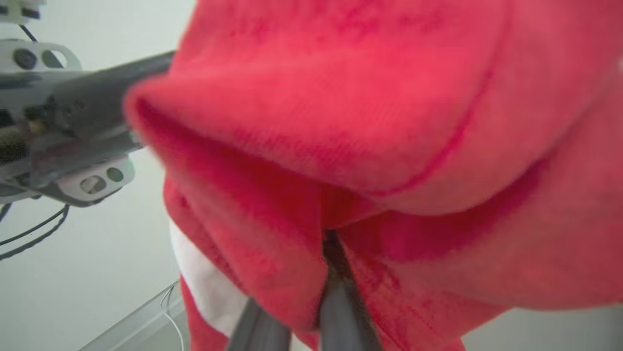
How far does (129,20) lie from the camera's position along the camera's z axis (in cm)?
53.7

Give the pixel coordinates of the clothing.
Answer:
(389, 97)

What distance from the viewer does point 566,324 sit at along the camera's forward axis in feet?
1.522
